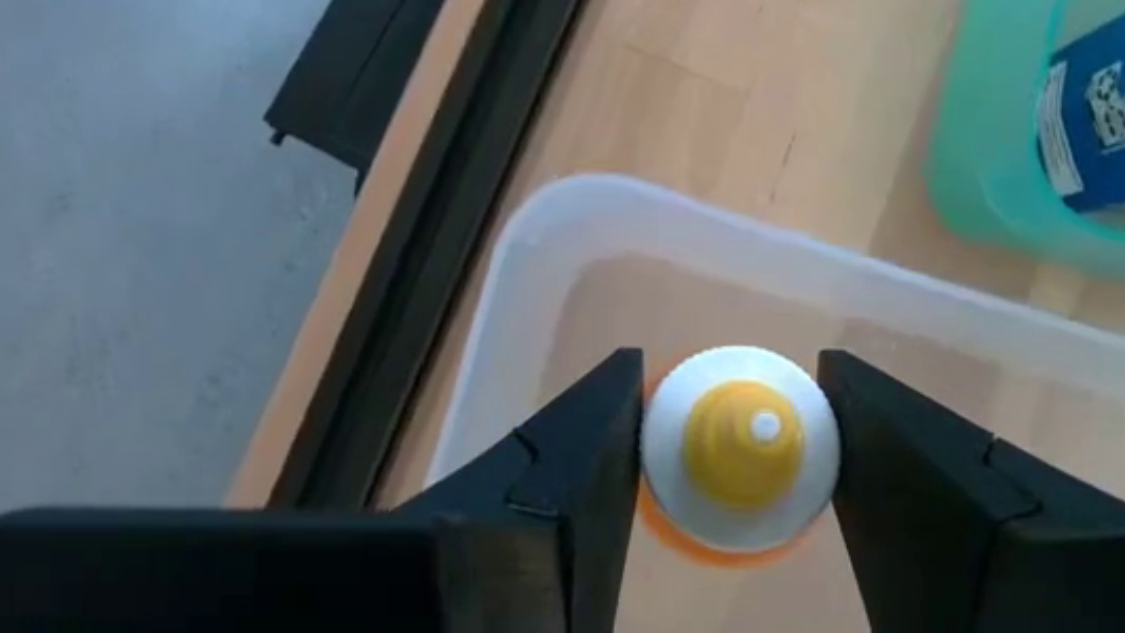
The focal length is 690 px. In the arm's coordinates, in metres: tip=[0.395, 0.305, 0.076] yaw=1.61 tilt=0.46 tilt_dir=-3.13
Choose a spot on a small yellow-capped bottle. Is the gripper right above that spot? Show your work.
Small yellow-capped bottle: at (739, 450)
Spot straight below the gripper: (727, 379)
Gap right in the image ≈ -0.001 m
Gap up in the image ≈ -0.008 m
Image right, in the arm's axes = (cos(yaw), sin(yaw)) = (cos(1.61), sin(1.61)) = (-0.039, 0.999)
Image up, in the arm's axes = (-sin(yaw), cos(yaw)) = (-0.999, -0.039)
Move = gap right × image right + gap up × image up = -0.001 × (-0.039, 0.999) + (-0.008) × (-0.999, -0.039) = (0.008, -0.001) m
Goal = tip + move = (0.395, 0.305) + (0.008, -0.001) = (0.403, 0.304) m
Length of the move = √(0.008² + (-0.001)²) = 0.008 m
Lined up (within 0.02 m)? 0.008 < 0.02, so yes
